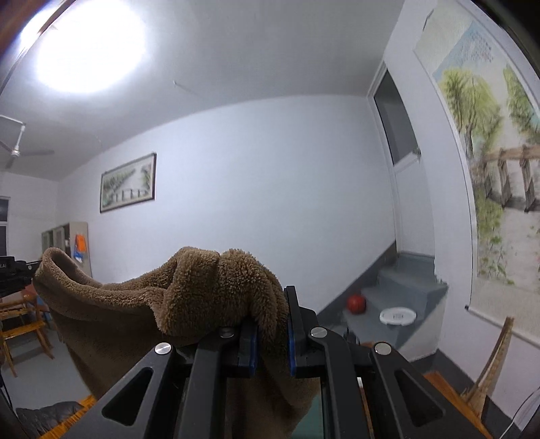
Input: Depth reading at the spot at pixel column 365, row 140? In feet, please. Leave out the unit.
Output: 6.8
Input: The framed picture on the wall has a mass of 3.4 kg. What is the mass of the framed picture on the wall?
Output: 3.4 kg
Input: From the camera, how far is the red ball at column 357, row 303? In feet, please. Leave out the unit.
Output: 6.2
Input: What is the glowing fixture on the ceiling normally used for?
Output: It is used to light up the room.
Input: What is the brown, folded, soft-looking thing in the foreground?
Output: A piece of fabric
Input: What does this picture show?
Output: A wide-angle view of a white-walled room with brown fabric and black gripper parts in the foreground, pictures on the walls and a bright ceiling light.
